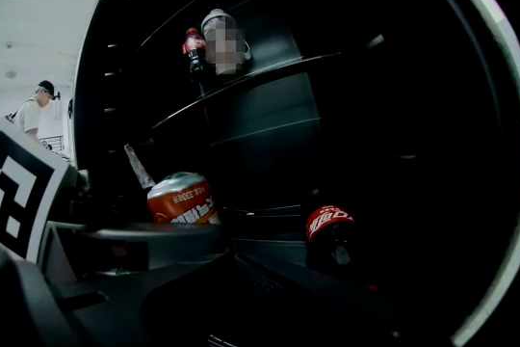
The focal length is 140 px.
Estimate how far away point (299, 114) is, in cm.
27.9
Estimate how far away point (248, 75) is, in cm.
30.1
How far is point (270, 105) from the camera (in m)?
0.301
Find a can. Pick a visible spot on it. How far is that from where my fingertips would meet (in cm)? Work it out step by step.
Where the fingertips would meet: pixel (229, 253), depth ≈ 10.7 cm
Can: pixel (182, 199), depth ≈ 11.5 cm
Ahead = object depth - fingertip depth = 11.5 - 10.7 = 0.8 cm
Right of the fingertips ≈ -3.9 cm
Down from the fingertips ≈ -4.2 cm
Straight-line distance = √(ahead² + right² + down²) = √(0.8² + (-3.9)² + (-4.2)²) = 5.8 cm
